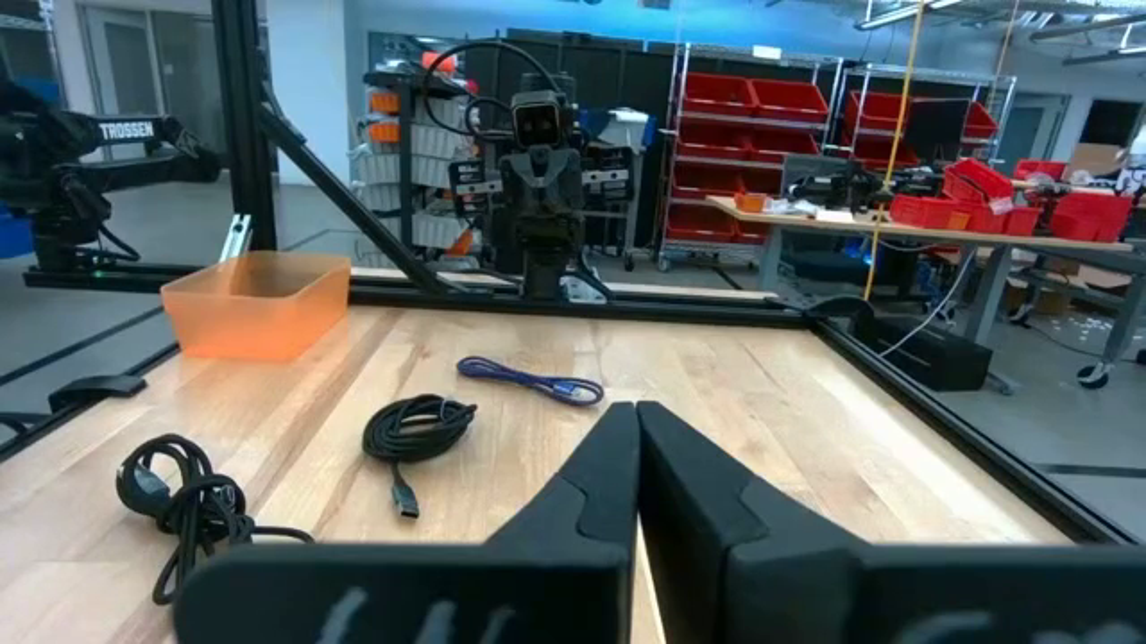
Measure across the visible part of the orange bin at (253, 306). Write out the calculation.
Physical span ≈ 18.1 cm
Opposite edges: (161, 300), (345, 309)
Apparent span = sqrt((345 - 161)^2 + (309 - 300)^2) = 184 px
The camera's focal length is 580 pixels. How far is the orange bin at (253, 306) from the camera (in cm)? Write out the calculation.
Depth = focal length * physical span / apparent span = 580 * 18.1 / 184 = 57.1 cm
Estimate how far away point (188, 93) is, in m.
4.750
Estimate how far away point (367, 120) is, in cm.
256.1
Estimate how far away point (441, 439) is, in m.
0.412
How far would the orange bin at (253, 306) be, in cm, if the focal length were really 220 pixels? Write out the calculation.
Depth = focal length * physical span / apparent span = 220 * 18.1 / 184 = 21.6 cm
